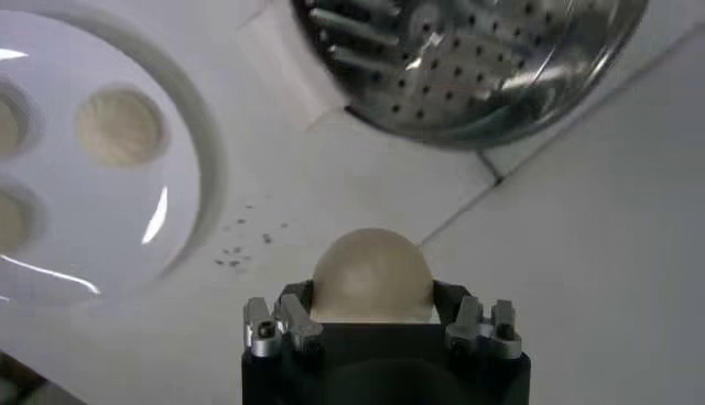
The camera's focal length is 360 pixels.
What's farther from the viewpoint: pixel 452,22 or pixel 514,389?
Pixel 452,22

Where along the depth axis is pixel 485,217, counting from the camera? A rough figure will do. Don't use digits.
Twenty-two inches

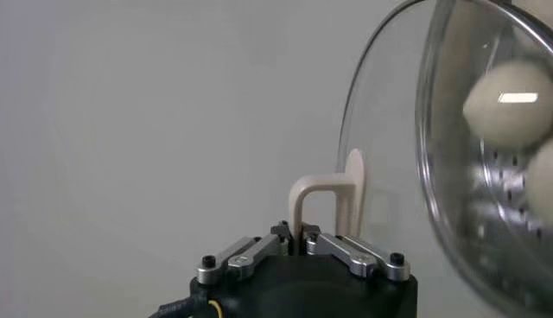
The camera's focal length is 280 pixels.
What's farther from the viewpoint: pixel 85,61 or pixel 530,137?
Pixel 85,61

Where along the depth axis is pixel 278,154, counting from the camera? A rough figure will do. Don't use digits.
Twenty-one inches

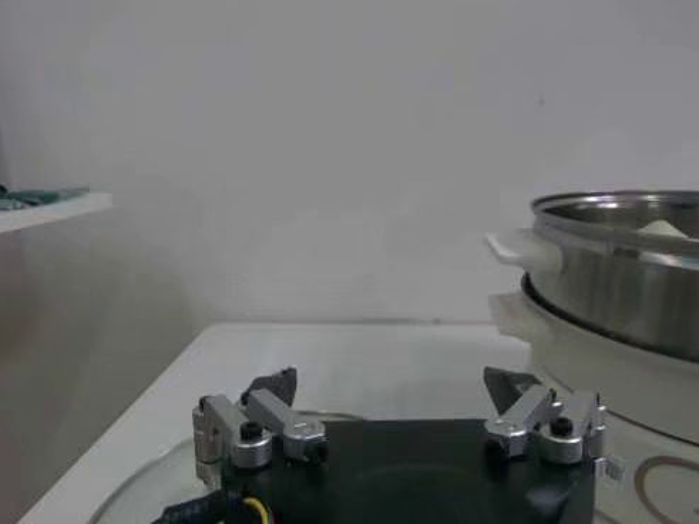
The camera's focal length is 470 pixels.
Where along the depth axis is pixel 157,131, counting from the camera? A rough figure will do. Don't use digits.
Twenty-seven inches

